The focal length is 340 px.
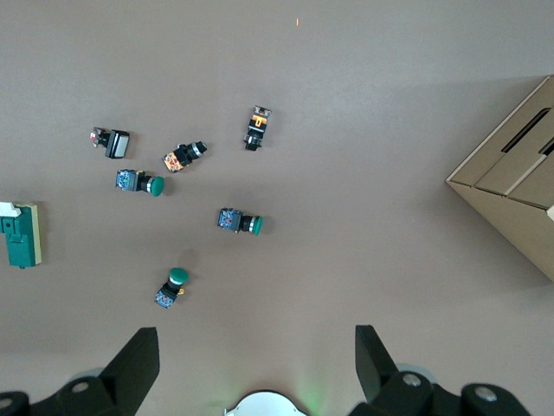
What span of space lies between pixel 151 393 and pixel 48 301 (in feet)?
0.975

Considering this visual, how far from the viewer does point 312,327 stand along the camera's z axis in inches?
27.23

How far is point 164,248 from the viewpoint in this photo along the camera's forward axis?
663mm

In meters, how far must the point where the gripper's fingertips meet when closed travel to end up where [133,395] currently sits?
0.060

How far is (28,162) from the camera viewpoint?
0.632 meters

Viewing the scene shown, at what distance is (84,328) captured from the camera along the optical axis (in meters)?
0.710

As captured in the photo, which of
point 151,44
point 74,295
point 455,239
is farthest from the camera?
point 74,295

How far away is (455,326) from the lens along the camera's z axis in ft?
2.234

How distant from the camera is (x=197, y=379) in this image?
0.729 m

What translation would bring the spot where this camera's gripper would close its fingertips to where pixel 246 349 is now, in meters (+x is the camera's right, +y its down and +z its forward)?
(-0.059, 0.238, 0.545)

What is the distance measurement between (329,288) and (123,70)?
558 mm

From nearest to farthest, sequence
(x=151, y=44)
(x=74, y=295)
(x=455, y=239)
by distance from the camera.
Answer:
(x=151, y=44), (x=455, y=239), (x=74, y=295)

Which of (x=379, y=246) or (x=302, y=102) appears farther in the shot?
(x=379, y=246)

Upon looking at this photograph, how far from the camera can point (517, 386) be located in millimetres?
707

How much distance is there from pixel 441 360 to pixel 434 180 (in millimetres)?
383

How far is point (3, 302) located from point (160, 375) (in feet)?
1.193

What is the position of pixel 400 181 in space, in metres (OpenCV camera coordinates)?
(0.224, -0.052, 0.619)

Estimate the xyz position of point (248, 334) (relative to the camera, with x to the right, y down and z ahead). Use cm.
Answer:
(-6.3, 26.3, 70.1)

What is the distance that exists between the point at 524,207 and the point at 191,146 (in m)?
0.507

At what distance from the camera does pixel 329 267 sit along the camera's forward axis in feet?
2.169

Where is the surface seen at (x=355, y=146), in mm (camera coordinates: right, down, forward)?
(138, -115, 607)

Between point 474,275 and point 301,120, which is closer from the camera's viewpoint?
point 301,120

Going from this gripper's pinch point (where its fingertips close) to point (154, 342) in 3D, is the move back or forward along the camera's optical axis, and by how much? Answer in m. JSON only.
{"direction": "back", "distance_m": 0.018}

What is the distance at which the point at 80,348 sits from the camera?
28.42 inches

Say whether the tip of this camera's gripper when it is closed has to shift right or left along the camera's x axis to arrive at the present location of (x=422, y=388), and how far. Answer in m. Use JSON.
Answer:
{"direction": "right", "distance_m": 0.054}

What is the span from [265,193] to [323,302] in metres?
0.252
